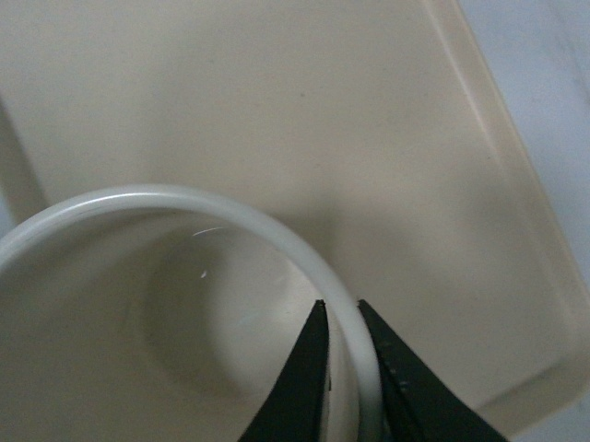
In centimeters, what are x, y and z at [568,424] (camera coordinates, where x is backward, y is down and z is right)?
(-18.3, 10.0, 13.7)

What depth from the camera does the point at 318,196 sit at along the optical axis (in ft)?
0.575

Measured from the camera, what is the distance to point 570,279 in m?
0.183

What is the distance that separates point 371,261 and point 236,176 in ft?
0.247

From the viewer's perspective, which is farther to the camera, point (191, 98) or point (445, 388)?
point (191, 98)

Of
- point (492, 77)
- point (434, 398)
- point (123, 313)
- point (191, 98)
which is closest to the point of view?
point (434, 398)

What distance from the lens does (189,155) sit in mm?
170

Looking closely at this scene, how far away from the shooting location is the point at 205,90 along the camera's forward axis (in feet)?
0.571

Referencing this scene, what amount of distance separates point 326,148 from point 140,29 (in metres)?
0.105

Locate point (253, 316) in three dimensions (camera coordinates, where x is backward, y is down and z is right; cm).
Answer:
(-15.1, 3.7, -1.7)

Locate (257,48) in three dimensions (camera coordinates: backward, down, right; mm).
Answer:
(-178, -87, -19)

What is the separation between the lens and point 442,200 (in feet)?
0.599

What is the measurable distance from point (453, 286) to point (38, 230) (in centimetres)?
17.0

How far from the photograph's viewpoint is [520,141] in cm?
19.2

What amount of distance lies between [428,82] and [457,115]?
0.074 feet

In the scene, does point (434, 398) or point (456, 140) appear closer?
point (434, 398)

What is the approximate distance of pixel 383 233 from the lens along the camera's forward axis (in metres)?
0.178

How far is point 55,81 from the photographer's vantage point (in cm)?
16.7

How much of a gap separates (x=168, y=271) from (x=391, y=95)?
0.135m

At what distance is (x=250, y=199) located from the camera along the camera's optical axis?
0.561ft

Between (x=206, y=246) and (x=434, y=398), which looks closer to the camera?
(x=434, y=398)

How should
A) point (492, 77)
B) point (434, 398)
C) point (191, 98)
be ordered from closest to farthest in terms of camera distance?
1. point (434, 398)
2. point (191, 98)
3. point (492, 77)

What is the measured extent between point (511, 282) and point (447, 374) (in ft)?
0.185
